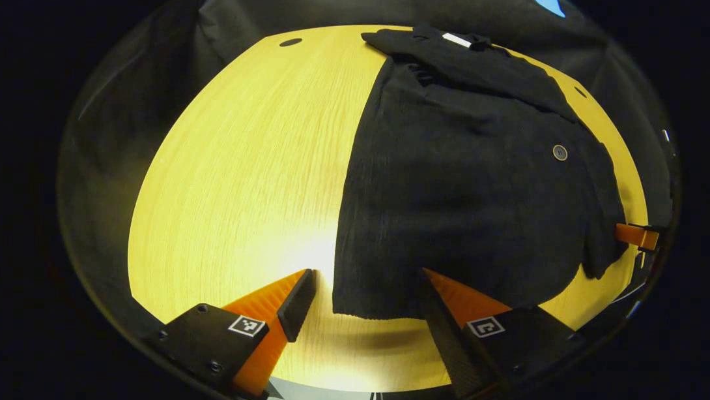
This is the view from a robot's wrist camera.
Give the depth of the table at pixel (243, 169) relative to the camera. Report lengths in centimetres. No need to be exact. 17 cm.
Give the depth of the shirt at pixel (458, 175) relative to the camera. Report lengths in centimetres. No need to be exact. 15 cm.
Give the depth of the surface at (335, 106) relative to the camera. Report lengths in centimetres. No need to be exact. 20 cm.
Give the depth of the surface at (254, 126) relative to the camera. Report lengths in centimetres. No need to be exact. 19 cm.
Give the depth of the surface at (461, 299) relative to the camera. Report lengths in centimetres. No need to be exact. 9 cm.
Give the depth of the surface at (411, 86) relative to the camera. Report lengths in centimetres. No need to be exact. 19 cm.
